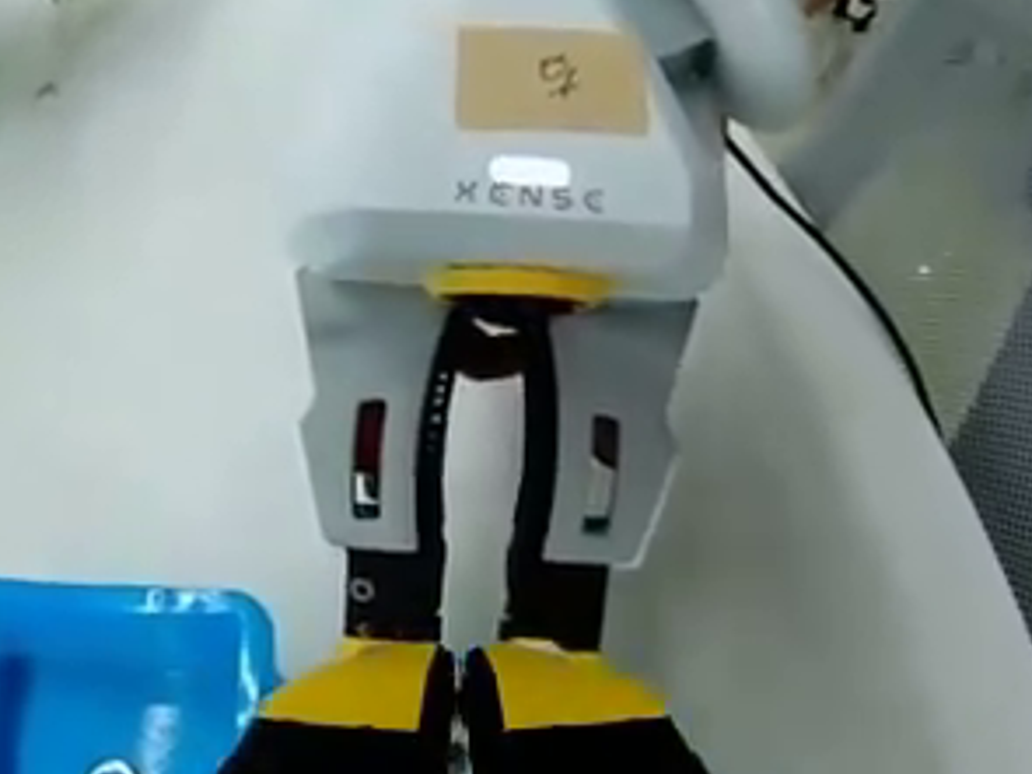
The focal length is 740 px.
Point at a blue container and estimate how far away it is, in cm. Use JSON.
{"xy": [40, 712], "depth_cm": 18.7}
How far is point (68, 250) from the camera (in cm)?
35.3
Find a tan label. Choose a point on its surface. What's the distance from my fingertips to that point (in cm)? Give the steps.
Where the fingertips would meet: at (478, 659), depth: about 11.6 cm
Tan label: at (522, 78), depth: about 9.4 cm
Forward = object depth - fingertip depth = 9.4 - 11.6 = -2.2 cm
Right of the fingertips: about 0.5 cm
Down from the fingertips: about -8.9 cm
Straight-line distance = sqrt(forward^2 + right^2 + down^2) = sqrt((-2.2)^2 + 0.5^2 + (-8.9)^2) = 9.2 cm
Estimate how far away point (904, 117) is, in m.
0.324
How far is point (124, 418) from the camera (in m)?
0.277
